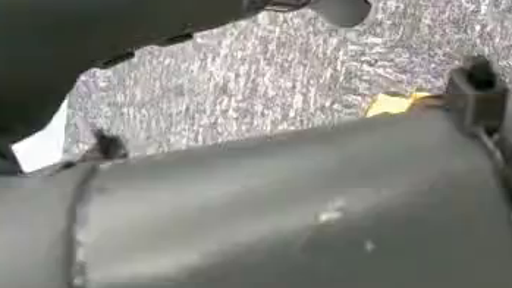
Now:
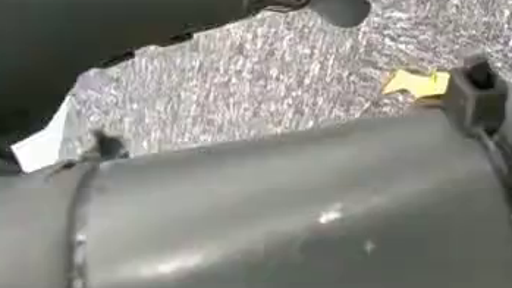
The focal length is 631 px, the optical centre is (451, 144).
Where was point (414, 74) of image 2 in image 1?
[394, 96]
